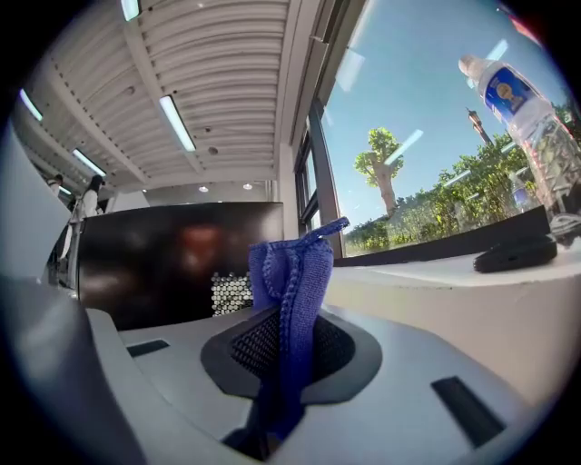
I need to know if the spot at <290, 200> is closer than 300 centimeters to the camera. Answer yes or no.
Yes

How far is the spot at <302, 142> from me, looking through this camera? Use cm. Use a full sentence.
The spot at <302, 142> has a depth from the camera of 163.1 centimeters.

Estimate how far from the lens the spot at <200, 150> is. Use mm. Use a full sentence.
The camera is separated from the spot at <200, 150> by 2610 millimeters.

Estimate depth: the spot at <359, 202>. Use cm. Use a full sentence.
From where the picture was taken, the spot at <359, 202> is about 84.4 centimeters away.

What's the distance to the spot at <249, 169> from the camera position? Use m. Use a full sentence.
The z-distance from the camera to the spot at <249, 169> is 3.509 meters.

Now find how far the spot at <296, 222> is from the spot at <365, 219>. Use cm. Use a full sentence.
A string stretched from the spot at <365, 219> to the spot at <296, 222> would measure 134.4 centimeters.

